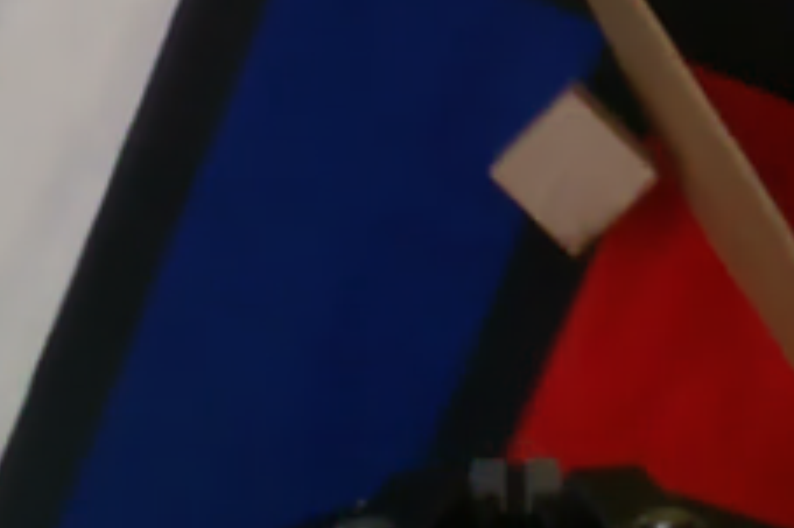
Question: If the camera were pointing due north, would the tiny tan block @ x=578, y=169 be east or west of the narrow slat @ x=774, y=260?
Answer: west

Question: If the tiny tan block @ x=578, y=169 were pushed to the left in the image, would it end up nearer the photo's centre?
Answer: yes

